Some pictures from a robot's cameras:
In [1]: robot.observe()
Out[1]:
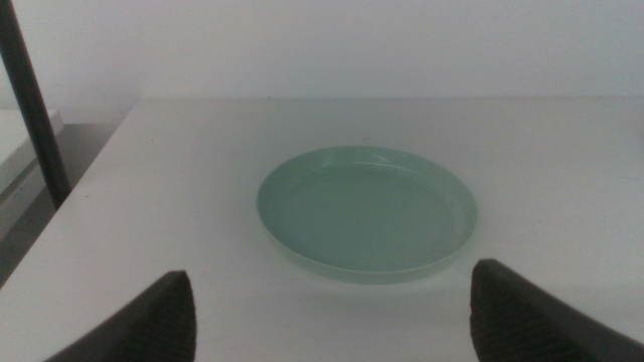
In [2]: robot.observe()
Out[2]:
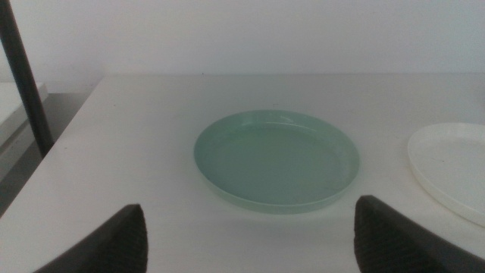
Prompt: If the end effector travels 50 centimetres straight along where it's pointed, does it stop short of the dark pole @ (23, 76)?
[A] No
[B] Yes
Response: A

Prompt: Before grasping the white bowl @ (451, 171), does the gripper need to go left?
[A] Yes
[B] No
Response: B

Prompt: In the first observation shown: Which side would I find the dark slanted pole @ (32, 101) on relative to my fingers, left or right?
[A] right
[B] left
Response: B

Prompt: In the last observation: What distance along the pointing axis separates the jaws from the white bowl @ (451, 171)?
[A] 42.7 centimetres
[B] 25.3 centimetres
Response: B

